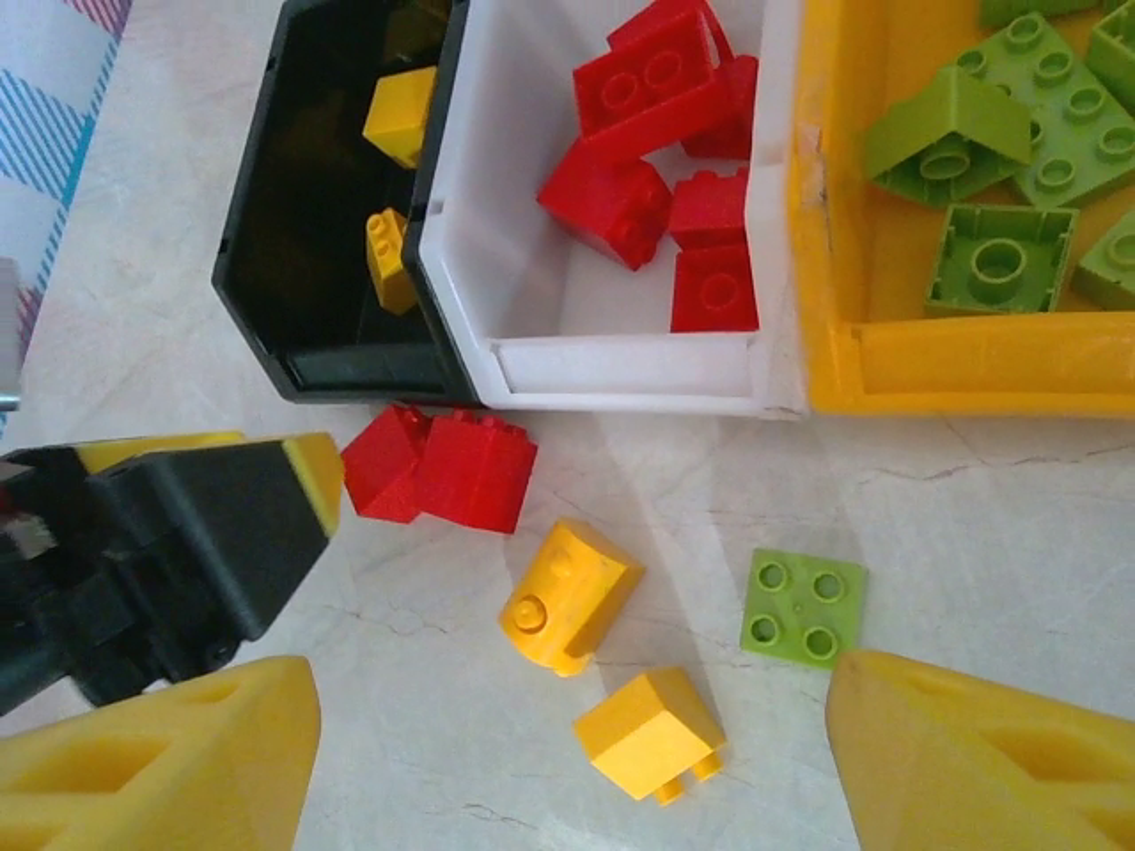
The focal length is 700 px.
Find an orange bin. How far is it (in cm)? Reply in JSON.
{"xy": [976, 382], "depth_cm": 17.9}
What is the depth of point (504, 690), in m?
0.272
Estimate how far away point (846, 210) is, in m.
0.189
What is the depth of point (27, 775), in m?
0.064
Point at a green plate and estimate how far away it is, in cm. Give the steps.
Location: (806, 605)
Opposite edges: (745, 600), (860, 619)
Span in the image = sqrt((860 - 745)^2 + (619 - 600)^2) = 117 px
Actual span: about 3.3 cm
Depth = focal length * actual span / span in the image = 700 * 3.3 / 117 = 19.7 cm
